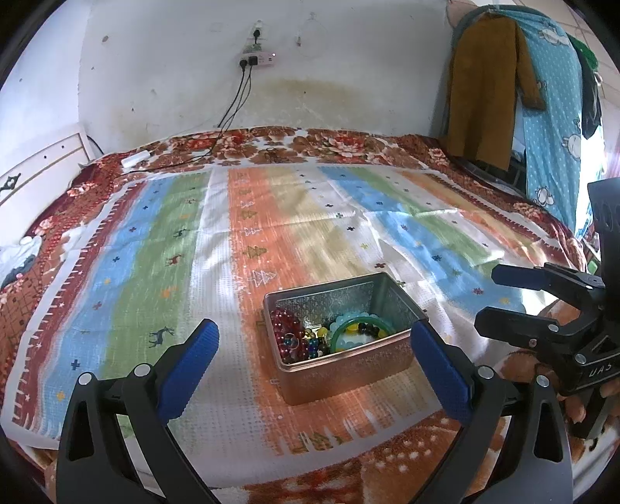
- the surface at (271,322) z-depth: 202 millimetres.
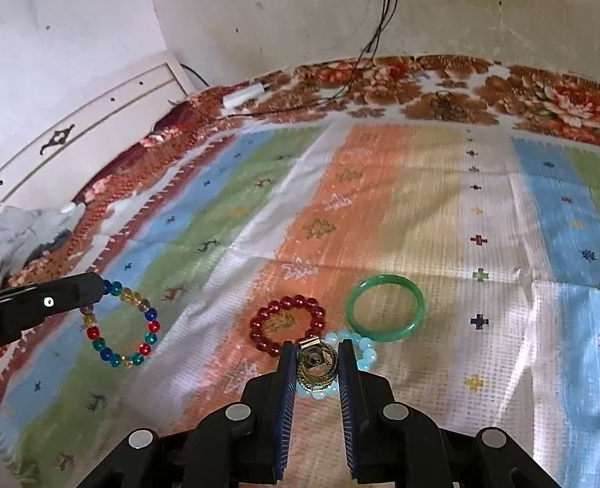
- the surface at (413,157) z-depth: 479 millimetres.
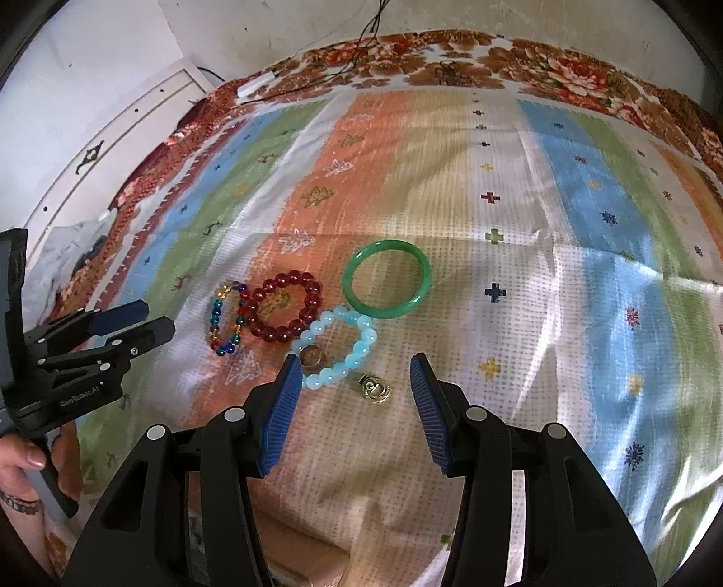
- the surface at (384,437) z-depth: 162 millimetres.
